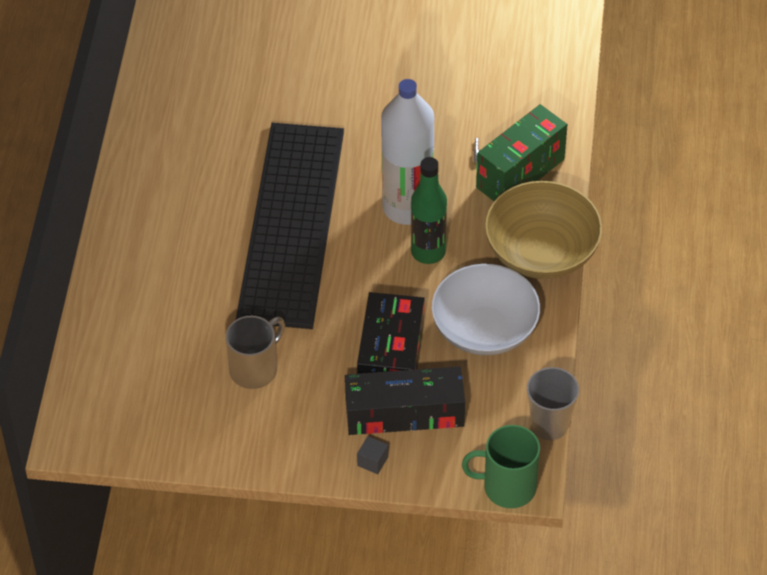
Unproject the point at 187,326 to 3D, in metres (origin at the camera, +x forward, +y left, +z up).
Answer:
(4.065, 0.327, -0.066)

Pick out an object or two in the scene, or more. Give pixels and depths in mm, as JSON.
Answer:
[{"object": "block", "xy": [372, 455], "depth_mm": 3866}, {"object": "bottle", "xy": [404, 149], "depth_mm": 4030}]

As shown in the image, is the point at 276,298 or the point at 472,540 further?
the point at 472,540

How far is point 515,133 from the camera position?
418.5 centimetres

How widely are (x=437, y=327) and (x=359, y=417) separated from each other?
0.220 metres

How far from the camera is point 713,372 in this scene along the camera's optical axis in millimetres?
4837

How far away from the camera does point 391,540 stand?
15.129 ft

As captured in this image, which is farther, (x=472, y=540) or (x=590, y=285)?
(x=590, y=285)

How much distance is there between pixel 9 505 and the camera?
4664 mm

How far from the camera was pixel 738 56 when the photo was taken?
533.9cm

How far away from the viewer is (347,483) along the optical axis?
3879mm

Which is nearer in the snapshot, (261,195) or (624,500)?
(261,195)

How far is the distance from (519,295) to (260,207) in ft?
1.584

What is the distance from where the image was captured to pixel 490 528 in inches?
182.14

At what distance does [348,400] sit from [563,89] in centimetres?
81.8

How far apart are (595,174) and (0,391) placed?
1.812 meters

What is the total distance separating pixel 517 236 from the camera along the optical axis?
4168mm

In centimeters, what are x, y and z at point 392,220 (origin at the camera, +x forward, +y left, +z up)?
(419.6, -1.6, 11.6)
